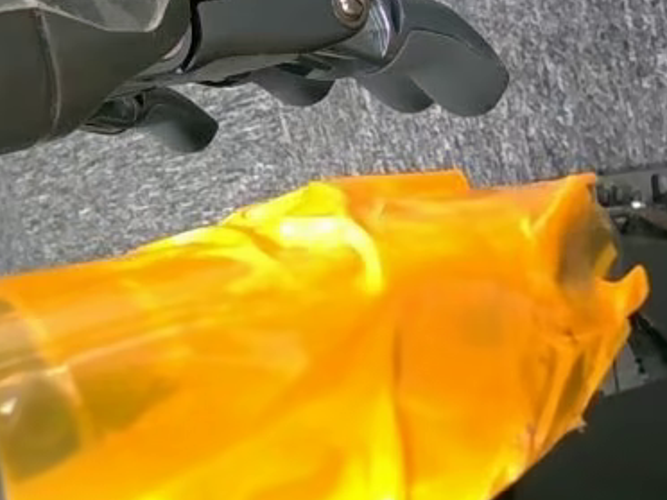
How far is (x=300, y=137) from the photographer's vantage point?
680 mm

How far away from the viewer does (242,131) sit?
2.332ft

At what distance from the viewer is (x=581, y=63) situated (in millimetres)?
541

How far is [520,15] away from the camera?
556 mm

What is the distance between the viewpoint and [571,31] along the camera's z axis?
54.0cm

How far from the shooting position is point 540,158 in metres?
0.571

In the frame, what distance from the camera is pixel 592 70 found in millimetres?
538

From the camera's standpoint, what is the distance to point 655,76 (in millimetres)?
518

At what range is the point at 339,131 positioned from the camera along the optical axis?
2.152ft
